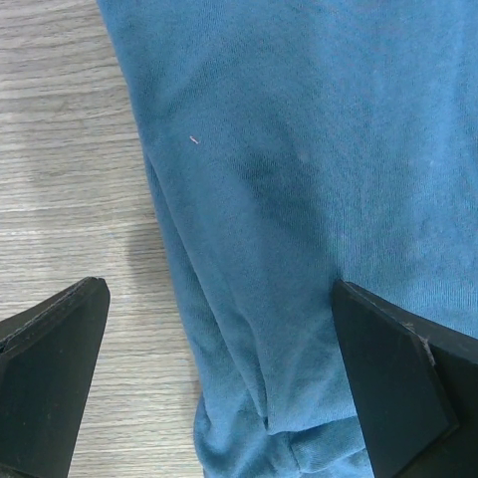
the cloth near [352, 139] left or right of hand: right
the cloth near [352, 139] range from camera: 133 mm
